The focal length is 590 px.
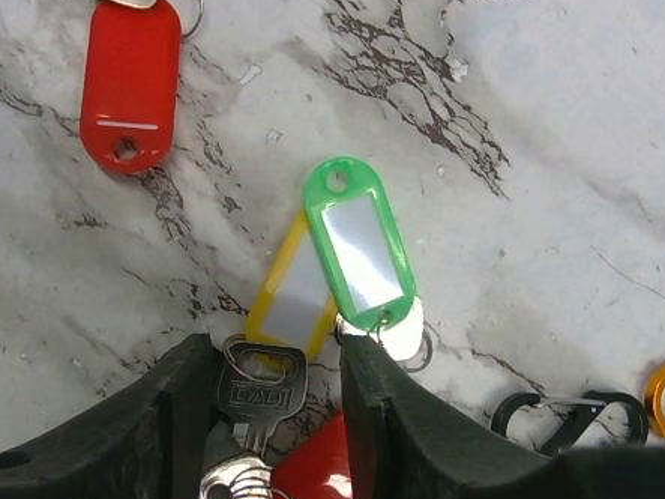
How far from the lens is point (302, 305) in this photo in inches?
6.30

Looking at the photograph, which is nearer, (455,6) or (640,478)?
(640,478)

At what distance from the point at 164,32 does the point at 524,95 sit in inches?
4.03

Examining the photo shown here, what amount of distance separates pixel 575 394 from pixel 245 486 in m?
0.102

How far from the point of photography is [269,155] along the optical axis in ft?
0.520

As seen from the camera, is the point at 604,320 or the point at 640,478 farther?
the point at 604,320

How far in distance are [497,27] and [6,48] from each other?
0.132 m

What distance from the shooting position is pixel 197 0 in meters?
0.154

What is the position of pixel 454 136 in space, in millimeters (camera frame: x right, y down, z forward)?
(34, -32, 171)

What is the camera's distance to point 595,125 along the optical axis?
0.595ft

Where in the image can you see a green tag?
[358,242]

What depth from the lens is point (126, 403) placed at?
0.094 meters

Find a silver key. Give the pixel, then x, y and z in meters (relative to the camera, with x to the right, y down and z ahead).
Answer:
(257, 393), at (-0.020, 0.038, 0.153)

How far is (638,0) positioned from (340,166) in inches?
4.29

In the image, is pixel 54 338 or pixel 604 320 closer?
pixel 54 338

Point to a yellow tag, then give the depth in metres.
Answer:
(288, 302), 0.159 metres

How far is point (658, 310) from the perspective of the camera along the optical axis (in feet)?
0.612

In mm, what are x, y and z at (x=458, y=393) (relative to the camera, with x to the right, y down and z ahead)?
(36, 41, 171)

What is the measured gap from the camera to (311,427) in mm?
161

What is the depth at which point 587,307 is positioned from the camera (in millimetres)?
181
